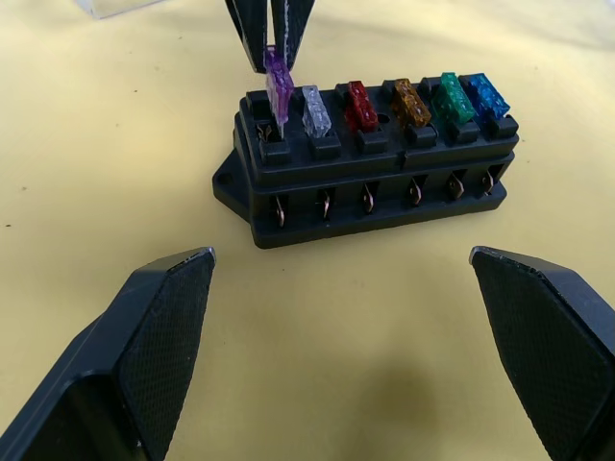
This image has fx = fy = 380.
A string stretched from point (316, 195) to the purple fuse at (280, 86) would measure 3.4 cm.
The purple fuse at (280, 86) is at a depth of 11.1 cm.
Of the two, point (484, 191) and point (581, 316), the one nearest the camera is point (581, 316).
